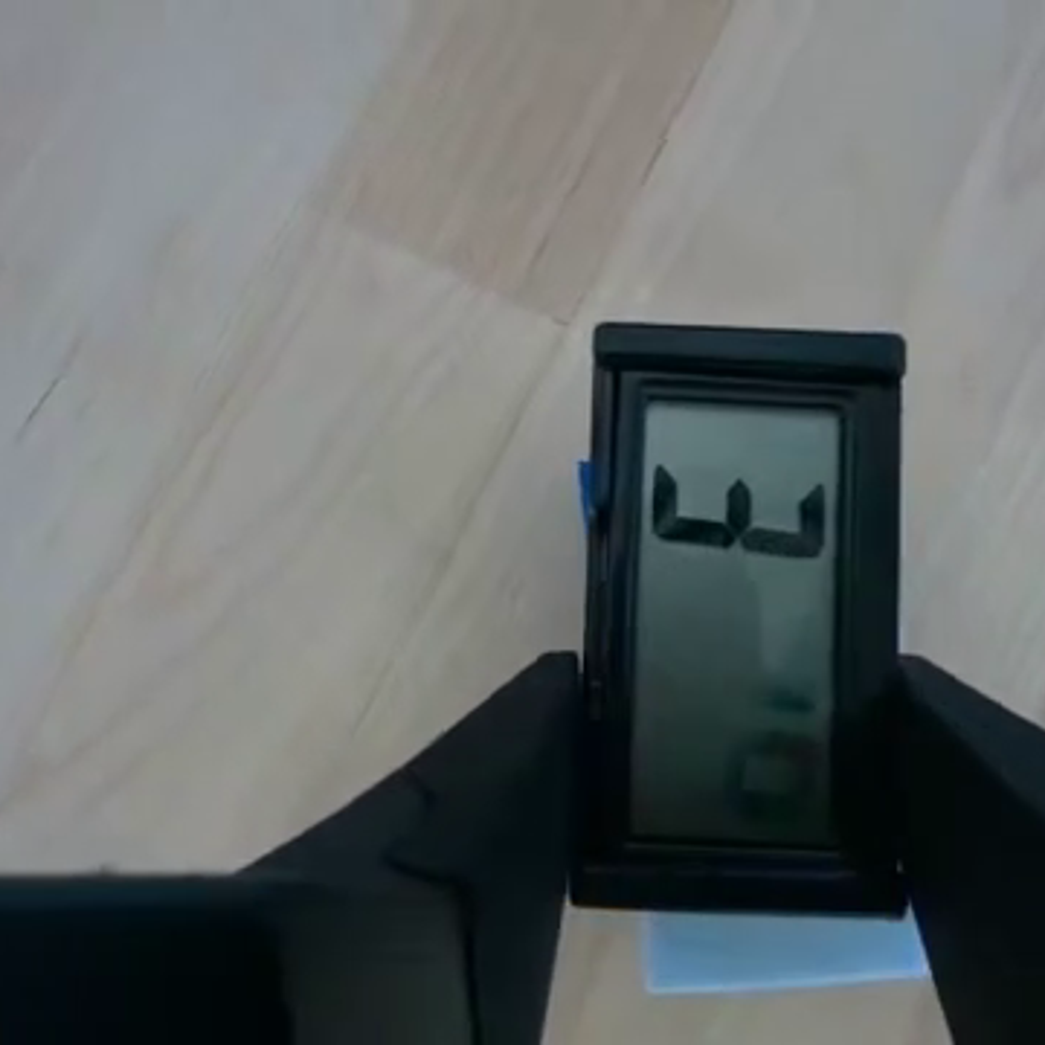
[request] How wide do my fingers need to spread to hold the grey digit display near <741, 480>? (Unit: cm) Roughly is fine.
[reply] 2 cm or so.
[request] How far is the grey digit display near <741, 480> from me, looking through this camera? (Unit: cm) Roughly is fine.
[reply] About 10 cm.
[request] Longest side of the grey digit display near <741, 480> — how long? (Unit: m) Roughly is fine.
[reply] Probably 0.05 m.
